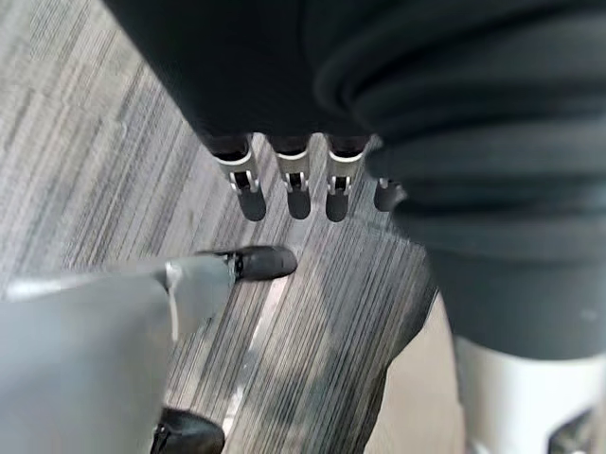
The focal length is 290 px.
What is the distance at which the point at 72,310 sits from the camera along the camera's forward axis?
171 millimetres

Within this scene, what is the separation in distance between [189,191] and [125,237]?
15.3cm

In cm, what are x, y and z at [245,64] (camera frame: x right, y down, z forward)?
(-1.4, -3.7, 6.2)

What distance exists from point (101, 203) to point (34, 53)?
1.076 feet

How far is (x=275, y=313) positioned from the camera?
1.912ft

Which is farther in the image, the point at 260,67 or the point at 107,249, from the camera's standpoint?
the point at 107,249

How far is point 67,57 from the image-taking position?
558mm

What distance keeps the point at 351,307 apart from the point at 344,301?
0.02m

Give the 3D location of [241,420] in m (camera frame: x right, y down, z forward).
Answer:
(-0.140, 0.375, 0.583)

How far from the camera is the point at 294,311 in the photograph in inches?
23.02

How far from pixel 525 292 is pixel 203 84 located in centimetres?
8.4

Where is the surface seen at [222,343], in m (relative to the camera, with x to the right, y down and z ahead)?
(-0.180, 0.218, 0.579)

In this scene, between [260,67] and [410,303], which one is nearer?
[260,67]

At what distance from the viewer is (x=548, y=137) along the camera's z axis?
4.3cm

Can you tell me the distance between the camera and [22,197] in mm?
555

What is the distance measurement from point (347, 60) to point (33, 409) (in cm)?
18.5

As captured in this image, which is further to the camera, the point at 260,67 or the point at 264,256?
the point at 264,256

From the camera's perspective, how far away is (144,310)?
0.21 meters

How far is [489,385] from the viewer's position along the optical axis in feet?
0.21

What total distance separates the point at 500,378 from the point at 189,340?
0.61 m

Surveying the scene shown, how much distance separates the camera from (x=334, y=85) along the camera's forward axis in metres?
0.06
